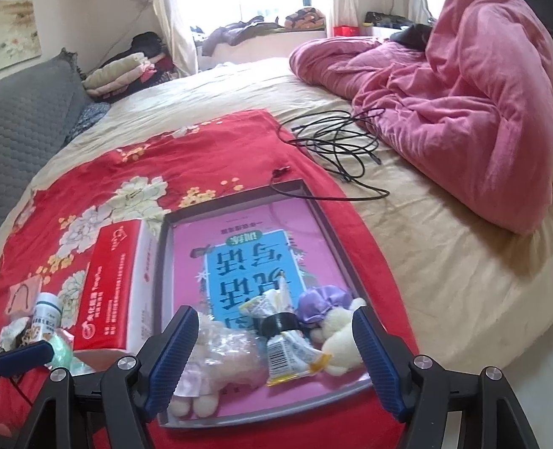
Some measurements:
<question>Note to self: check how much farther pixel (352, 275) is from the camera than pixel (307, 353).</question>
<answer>approximately 2.7 in</answer>
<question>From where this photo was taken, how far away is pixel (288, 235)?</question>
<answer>approximately 14.0 in</answer>
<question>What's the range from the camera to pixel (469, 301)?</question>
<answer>approximately 9.8 in</answer>
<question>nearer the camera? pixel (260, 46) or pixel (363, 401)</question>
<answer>pixel (363, 401)</answer>
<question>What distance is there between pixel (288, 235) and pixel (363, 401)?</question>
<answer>approximately 9.1 in</answer>
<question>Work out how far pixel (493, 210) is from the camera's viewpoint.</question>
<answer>approximately 11.5 in</answer>
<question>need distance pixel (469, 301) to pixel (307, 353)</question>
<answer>approximately 8.7 in</answer>
